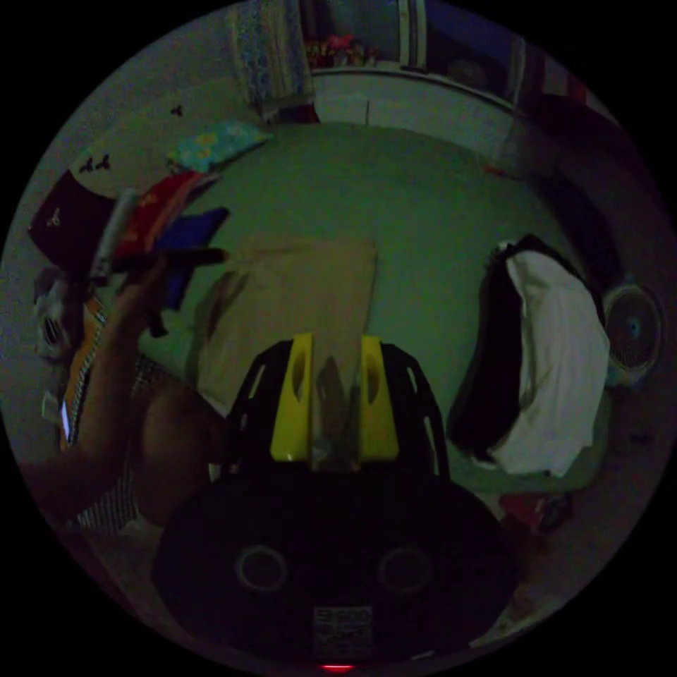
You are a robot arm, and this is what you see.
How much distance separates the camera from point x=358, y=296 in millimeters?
408
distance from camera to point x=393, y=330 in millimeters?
379
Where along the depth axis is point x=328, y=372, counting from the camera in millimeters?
383
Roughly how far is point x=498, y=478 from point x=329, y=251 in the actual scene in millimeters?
662
